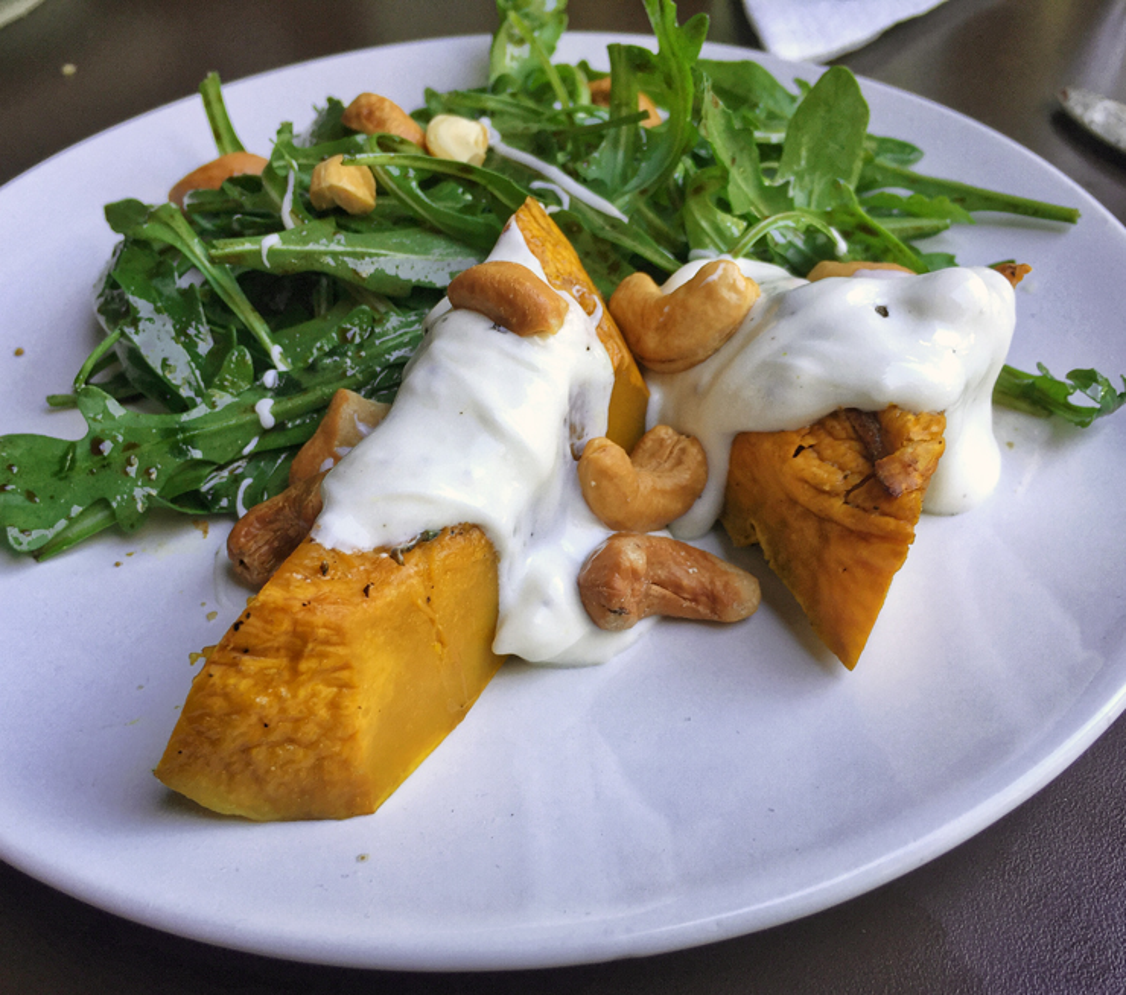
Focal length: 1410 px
How far is the arugula leaf located at column 355, row 254 from me, looking through this camera, in cm? Round it. Leave out the unit.
24

Which sits further from the lens, the roasted pumpkin wedge located at column 361, row 644 or the point at column 618, row 426?
point at column 618, row 426

For this image, determine the depth of the white yogurt sauce located at column 493, row 467. Report lengths in cm. Round it. Leave out the unit.
20

How far from the roasted pumpkin wedge located at column 361, row 644 is the cashew nut located at column 662, row 583, in cm? Round it. Leave out the unit.
5

i need the depth for the cashew nut located at column 662, row 583
Report lengths in cm. Round it. Leave out the unit.
21

Please estimate how far the arugula leaf located at column 355, row 254 lies from the white yogurt sauce located at column 493, row 467. Report lengths in cm. Round it. Leave out the unit.
6

How far off is the point at column 688, row 574 from whoever took this picture, in cm? Round it. Leave out the unit.
21

Along the viewing direction, how far away is the point at column 795, row 437, in cm? Round it. Leave out the unit.
21

